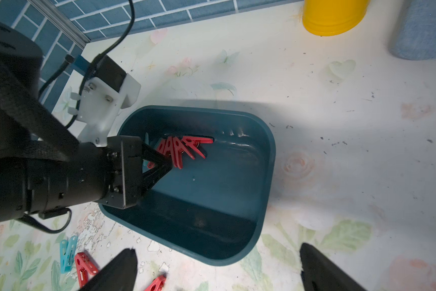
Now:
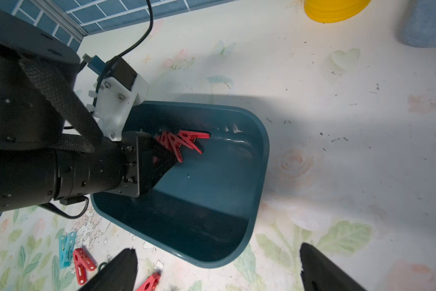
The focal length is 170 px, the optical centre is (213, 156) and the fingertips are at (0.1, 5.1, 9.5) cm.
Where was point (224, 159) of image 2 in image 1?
[229, 162]
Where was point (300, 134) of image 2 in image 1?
[302, 138]
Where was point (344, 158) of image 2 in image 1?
[344, 160]
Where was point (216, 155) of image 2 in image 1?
[221, 159]
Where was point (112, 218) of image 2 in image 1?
[119, 219]
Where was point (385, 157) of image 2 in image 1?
[382, 160]
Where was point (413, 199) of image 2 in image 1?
[410, 198]
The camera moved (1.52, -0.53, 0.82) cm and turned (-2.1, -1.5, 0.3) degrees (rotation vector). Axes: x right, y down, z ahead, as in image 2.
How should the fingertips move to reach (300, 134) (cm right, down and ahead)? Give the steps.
Match in image 1: (302, 138)
Lens distortion: small
Corrected for the turn = (302, 138) rotated by (2.1, 1.5, -0.3) degrees = (308, 131)
Parallax in x = 308 - 300 = 8 px, too small to triangulate
Estimated depth: about 23.2 cm
Right of the camera: about 11.9 cm
Down from the camera: about -2.8 cm
Offset = (right, down, depth) - fingertips = (11.9, -2.8, 23.2) - (0.1, 5.1, 9.5) = (11.8, -7.9, 13.7) cm
Would closing now pinch that exact spot? no
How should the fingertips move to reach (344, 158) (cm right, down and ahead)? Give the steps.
Match in image 1: (344, 160)
Lens distortion: small
Corrected for the turn = (344, 160) rotated by (2.1, 1.5, -0.3) degrees = (351, 153)
Parallax in x = 351 - 344 = 7 px, too small to triangulate
Estimated depth: about 20.6 cm
Right of the camera = (x - centre x) * depth / focal length = (344 - 213) * 20.6 / 170 = 15.9 cm
Down from the camera = (y - centre y) * depth / focal length = (158 - 156) * 20.6 / 170 = 0.2 cm
Offset = (right, down, depth) - fingertips = (15.9, 0.2, 20.6) - (0.1, 5.1, 9.5) = (15.8, -4.9, 11.1) cm
Would closing now pinch that exact spot? no
